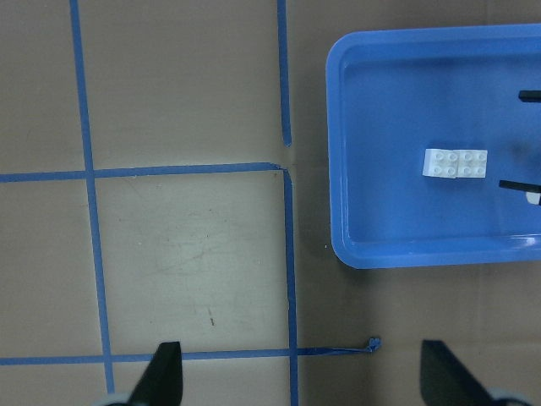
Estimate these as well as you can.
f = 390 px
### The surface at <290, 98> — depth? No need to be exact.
It's 468 mm away.

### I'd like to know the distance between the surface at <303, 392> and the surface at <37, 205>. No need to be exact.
It comes to 414 mm.

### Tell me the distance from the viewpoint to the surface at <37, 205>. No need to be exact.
It's roughly 486 mm from the lens.

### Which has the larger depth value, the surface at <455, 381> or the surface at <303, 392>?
Farther: the surface at <303, 392>

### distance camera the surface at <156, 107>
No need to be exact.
Close to 471 mm.

